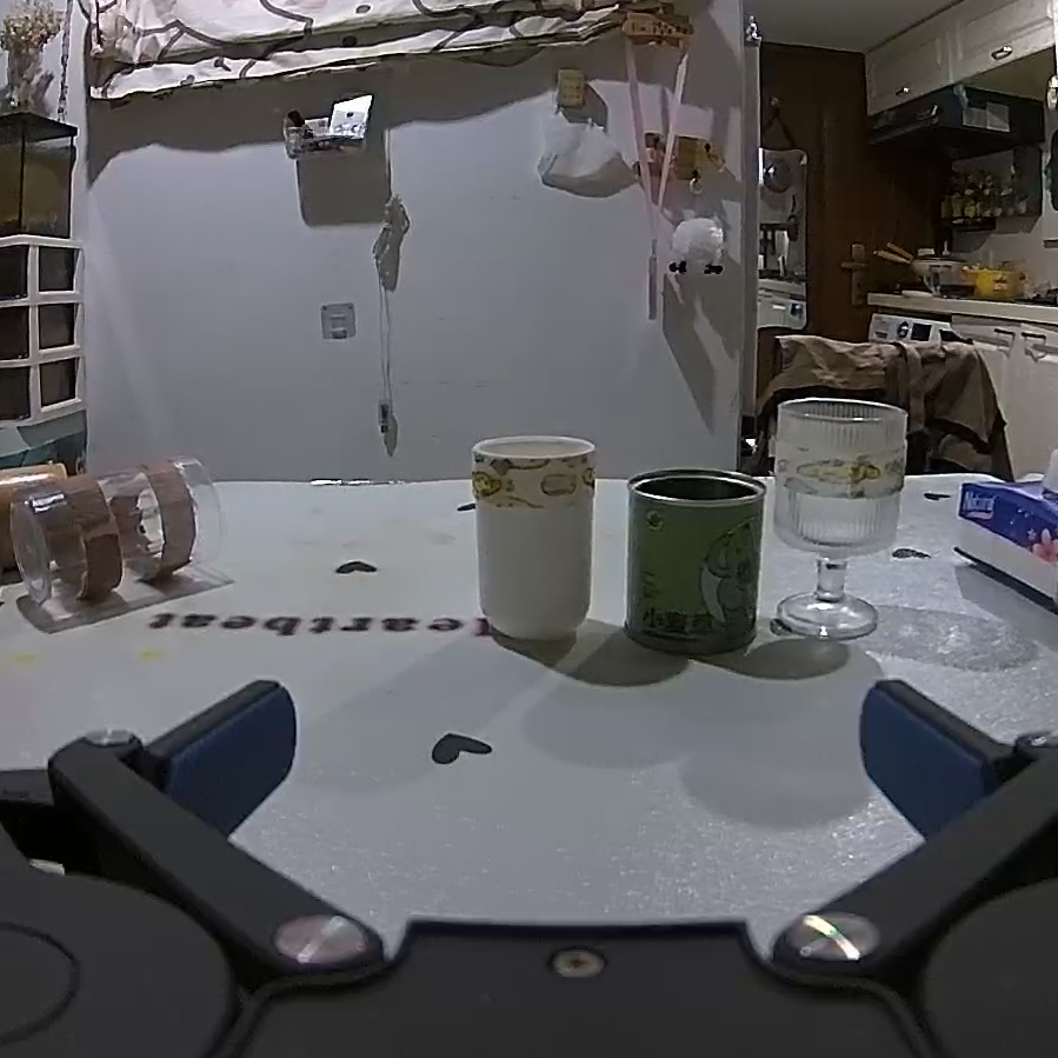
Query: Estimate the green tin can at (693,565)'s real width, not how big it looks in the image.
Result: 68 mm
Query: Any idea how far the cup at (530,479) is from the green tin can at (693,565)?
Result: 93 mm
